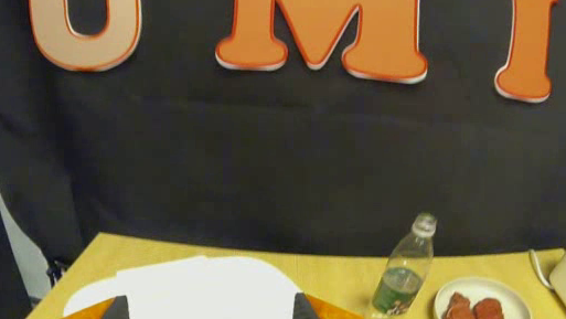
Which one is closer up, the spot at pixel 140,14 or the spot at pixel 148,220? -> The spot at pixel 140,14.
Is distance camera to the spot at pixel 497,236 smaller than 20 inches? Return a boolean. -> False
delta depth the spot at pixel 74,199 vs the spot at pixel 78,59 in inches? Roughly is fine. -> About 9 inches.
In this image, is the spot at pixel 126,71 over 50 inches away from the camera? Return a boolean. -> False
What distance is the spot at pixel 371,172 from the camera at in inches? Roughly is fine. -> About 26 inches.
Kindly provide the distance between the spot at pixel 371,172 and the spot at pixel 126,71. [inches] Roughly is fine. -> About 20 inches.
